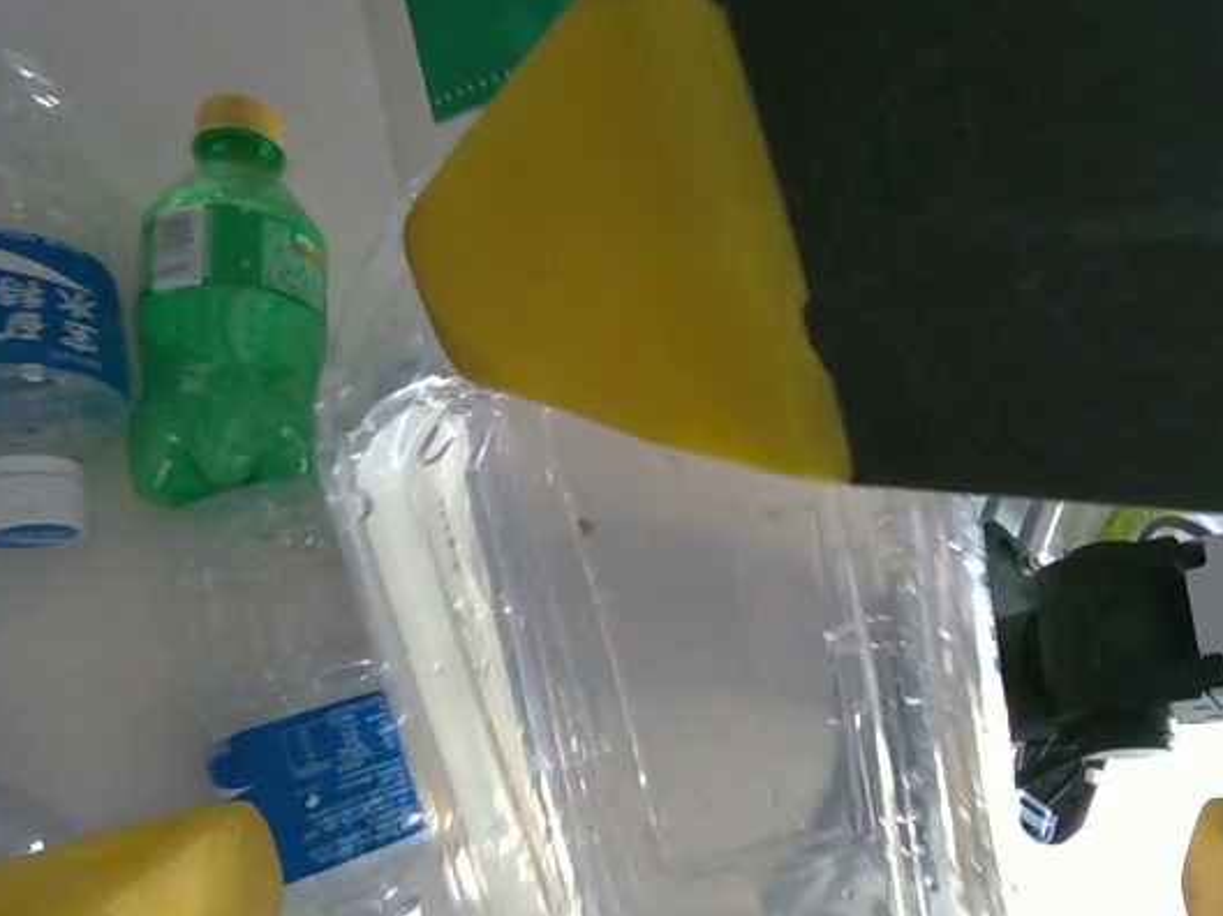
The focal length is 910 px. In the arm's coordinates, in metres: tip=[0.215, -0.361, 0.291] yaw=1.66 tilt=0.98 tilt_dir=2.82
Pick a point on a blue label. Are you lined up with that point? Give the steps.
Blue label: at (324, 771)
Spot straight below the gripper: (355, 890)
Offset right in the picture ≈ -0.016 m
Offset up in the picture ≈ 0.033 m
Picture right, in the arm's axes = (cos(yaw), sin(yaw)) = (cos(1.66), sin(1.66)) = (-0.089, 0.996)
Picture up, in the arm's axes = (-sin(yaw), cos(yaw)) = (-0.996, -0.089)
Move = offset right * picture right + offset up * picture up = -0.016 * (-0.089, 0.996) + 0.033 * (-0.996, -0.089) = (-0.031, -0.019) m
Goal = tip + move = (0.215, -0.361) + (-0.031, -0.019) = (0.184, -0.380) m
Distance to move = sqrt((-0.031)^2 + (-0.019)^2) = 0.036 m
Lined up (within 0.02 m)? 0.036 >= 0.02, so no
